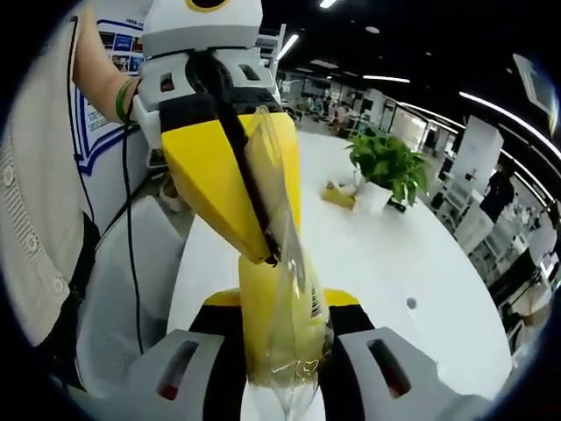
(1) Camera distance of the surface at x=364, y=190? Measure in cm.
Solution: 67.5 centimetres
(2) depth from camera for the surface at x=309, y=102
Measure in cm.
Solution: 513.0 centimetres
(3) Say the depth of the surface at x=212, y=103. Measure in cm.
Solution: 5.7 centimetres
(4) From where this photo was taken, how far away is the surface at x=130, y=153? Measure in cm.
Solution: 147.0 centimetres
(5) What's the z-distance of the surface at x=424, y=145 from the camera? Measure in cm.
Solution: 429.8 centimetres
